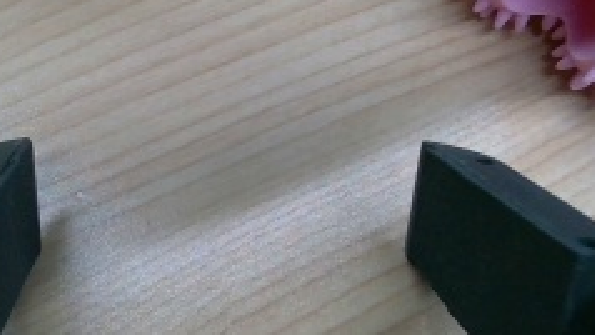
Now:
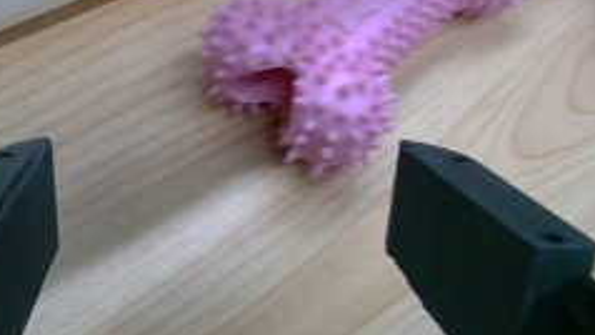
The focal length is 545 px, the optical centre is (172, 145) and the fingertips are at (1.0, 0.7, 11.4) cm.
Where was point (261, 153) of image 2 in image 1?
[528, 78]
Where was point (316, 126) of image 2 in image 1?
out of view
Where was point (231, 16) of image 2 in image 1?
out of view
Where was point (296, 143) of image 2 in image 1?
out of view
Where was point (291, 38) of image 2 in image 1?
out of view
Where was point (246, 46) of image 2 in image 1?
out of view
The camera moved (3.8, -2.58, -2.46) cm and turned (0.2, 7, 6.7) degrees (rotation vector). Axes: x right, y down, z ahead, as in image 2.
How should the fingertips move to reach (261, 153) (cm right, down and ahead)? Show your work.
Same point in image 1: (528, 78)
Lens distortion: small
With the camera's turn undone = (528, 78) rotated by (-0.2, -7, -6.7) degrees = (430, 50)
Disparity in x = 430 - 261 = 169 px
Pixels from centre = 430 - 172 = 258 px
Depth = (focal length × move right - pixels from centre × move ahead) / disparity = (545 × 3.8 - 258 × (-2.46)) / 169 = (2071 - (-634.68)) / 169 = 2705.68 / 169 = 16.0 cm
Right of the camera = (x - centre x) × depth / focal length = (261 - 172) × 16.0 / 545 = 2.6 cm
Down from the camera = (y - centre y) × depth / focal length = (153 - 145) × 16.0 / 545 = 0.2 cm
Offset = (right, down, depth) - fingertips = (2.6, 0.2, 16.0) - (1.0, 0.7, 11.4) = (1.6, -0.5, 4.6) cm
Between the fingers? no
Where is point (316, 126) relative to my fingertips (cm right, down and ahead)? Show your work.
Same point in image 1: out of view, so can't triangulate
Depth ≈ 13.5 cm
Right of the camera = (x - centre x) × depth / focal length = (316 - 172) × 13.5 / 545 = 3.6 cm
Down from the camera = (y - centre y) × depth / focal length = (126 - 145) × 13.5 / 545 = -0.5 cm
Offset = (right, down, depth) - fingertips = (3.6, -0.5, 13.5) - (1.0, 0.7, 11.4) = (2.6, -1.2, 2.1) cm
Between the fingers? no
